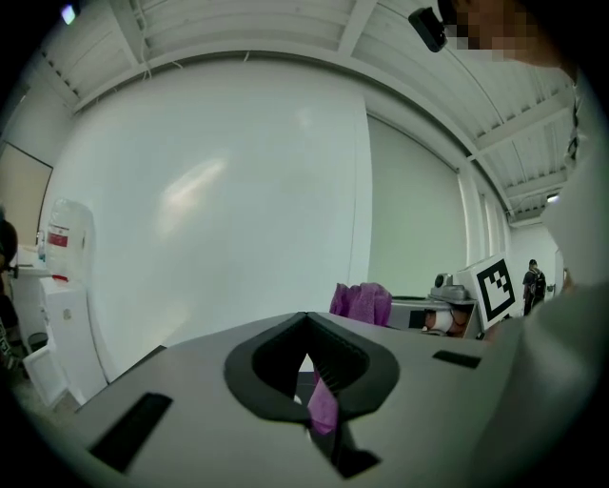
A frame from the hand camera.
<question>Could you check which is nearer to the camera, the point at (174, 211) or the point at (410, 234)?</question>
<answer>the point at (174, 211)</answer>
<question>i need the depth for the point at (346, 162)</question>
<answer>26.7 inches</answer>
<question>Camera distance of the point at (190, 279)?</question>
<answer>18.9 inches</answer>
<question>Depth ordering question: the point at (279, 163) in front of the point at (411, 144) relative to the camera? Yes or no?</question>
<answer>yes</answer>
<question>The point at (345, 144) — depth?</question>
<answer>27.2 inches</answer>
<question>need distance the point at (174, 211) to the point at (345, 144)</question>
<answer>36.0 inches</answer>
